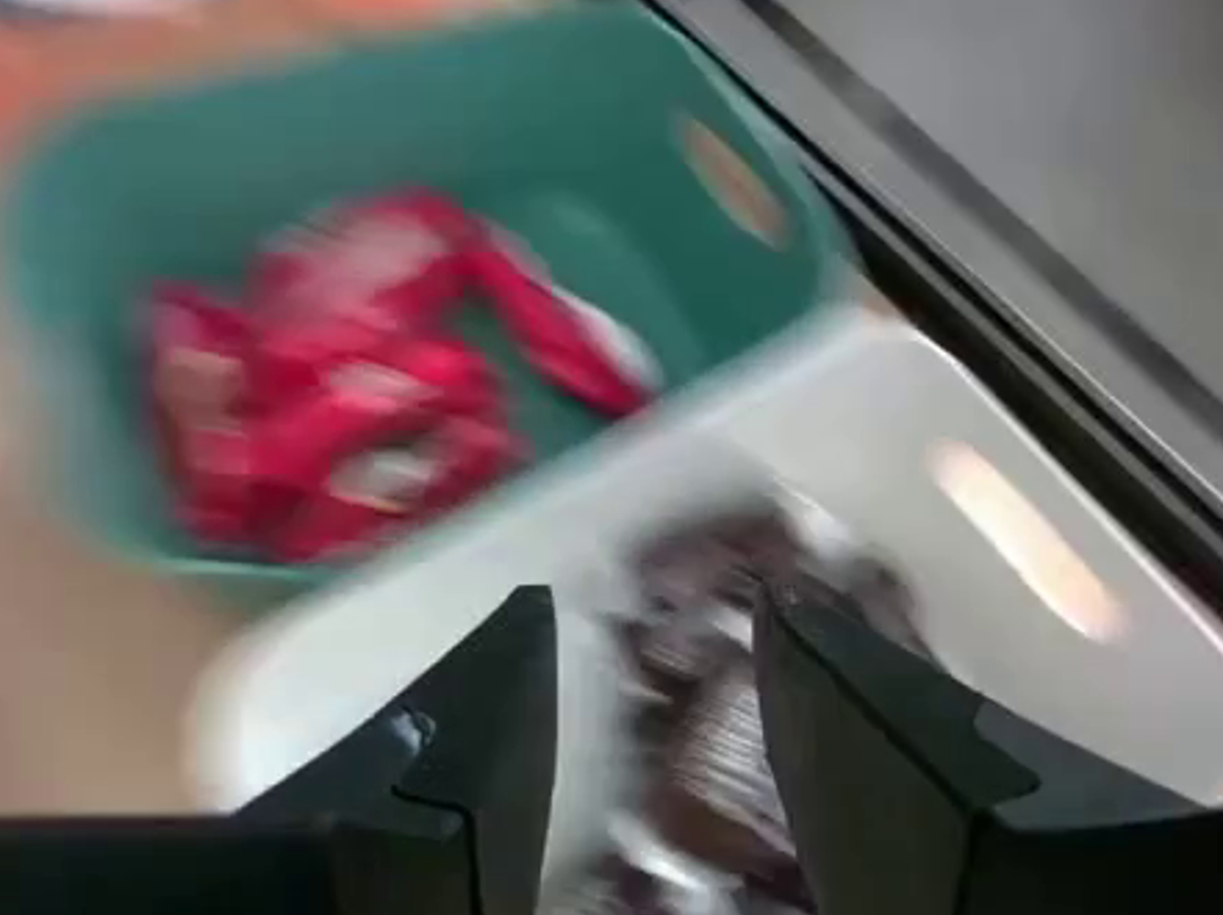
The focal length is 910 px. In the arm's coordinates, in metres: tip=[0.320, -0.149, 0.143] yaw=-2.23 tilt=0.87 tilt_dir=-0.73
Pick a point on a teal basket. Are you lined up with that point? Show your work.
Teal basket: pixel (556, 115)
Going straight down, the gripper lands at: (590, 808)
Offset right in the picture ~ -0.015 m
Offset up in the picture ~ 0.221 m
Picture right, in the arm's axes = (cos(yaw), sin(yaw)) = (cos(-2.23), sin(-2.23)) = (-0.612, -0.790)
Picture up, in the arm's axes = (-sin(yaw), cos(yaw)) = (0.790, -0.612)
Move = offset right * picture right + offset up * picture up = -0.015 * (-0.612, -0.790) + 0.221 * (0.790, -0.612) = (0.184, -0.123) m
New position = tip + move = (0.320, -0.149) + (0.184, -0.123) = (0.504, -0.272) m
Length of the move = sqrt(0.184**2 + (-0.123)**2) = 0.221 m
Lined up (within 0.02 m)? 0.221 >= 0.02, so no
